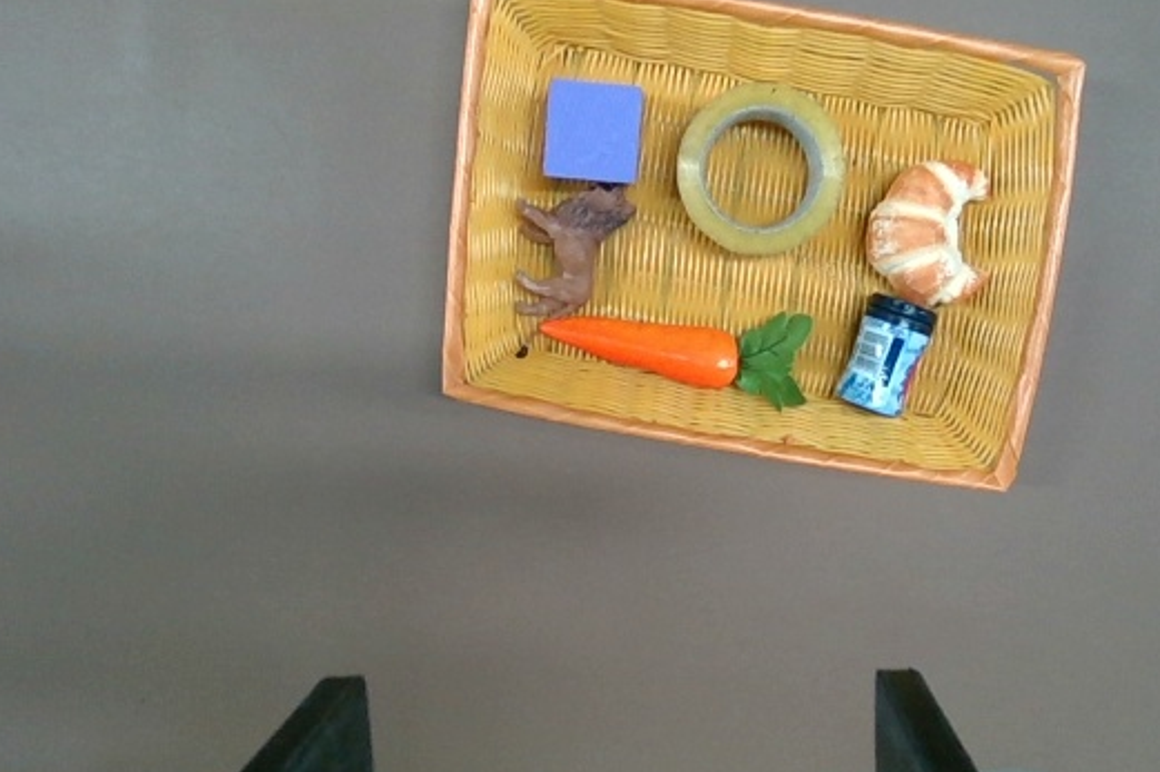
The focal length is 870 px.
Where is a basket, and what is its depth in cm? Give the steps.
Position in the image: (911, 96)
Endpoints: (454, 181), (1057, 275)
Span in the image = √((1057 − 454)² + (275 − 181)²) = 610 px
Actual span ≈ 39.7 cm
Distance from the camera = focal length × actual span ÷ span in the image = 870 × 39.7 ÷ 610 = 56.6 cm
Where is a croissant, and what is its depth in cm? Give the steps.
Position in the image: (911, 234)
Endpoints: (924, 305), (928, 163)
Span in the image = √((928 − 924)² + (305 − 163)²) = 142 px
Actual span ≈ 9.6 cm
Distance from the camera = focal length × actual span ÷ span in the image = 870 × 9.6 ÷ 142 = 58.8 cm
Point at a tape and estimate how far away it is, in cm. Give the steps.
Position in the image: (778, 103)
Endpoints: (761, 85), (761, 254)
Span in the image = 254 − 85 = 169 px
Actual span ≈ 11.2 cm
Distance from the camera = focal length × actual span ÷ span in the image = 870 × 11.2 ÷ 169 = 57.7 cm
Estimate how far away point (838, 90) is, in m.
0.60
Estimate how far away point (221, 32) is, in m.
0.61
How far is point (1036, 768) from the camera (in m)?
0.67
